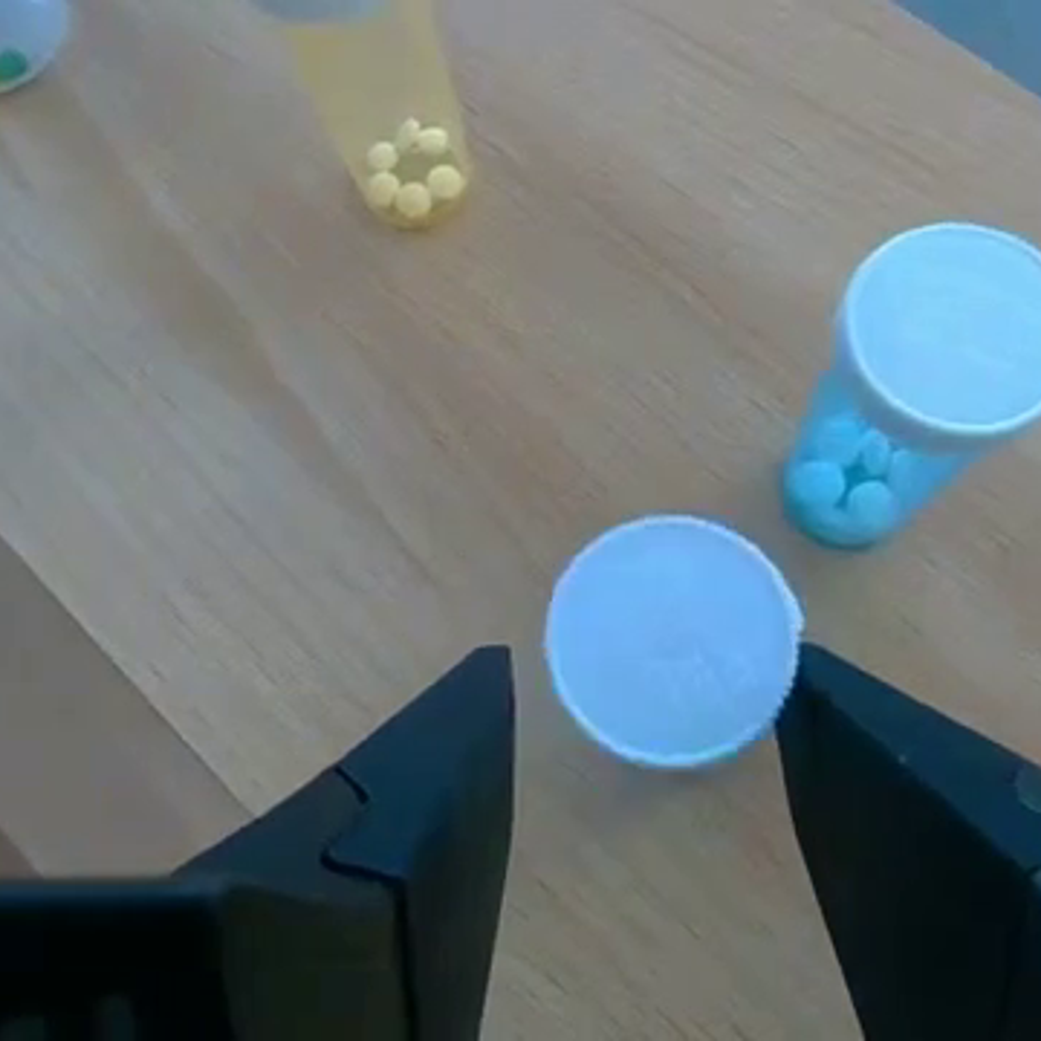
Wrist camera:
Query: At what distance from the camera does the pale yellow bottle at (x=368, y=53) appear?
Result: Roughly 13.7 centimeters from the viewpoint.
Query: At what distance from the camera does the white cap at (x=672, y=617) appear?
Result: Roughly 9.3 centimeters from the viewpoint.
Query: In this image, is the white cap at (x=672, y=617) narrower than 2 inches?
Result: yes
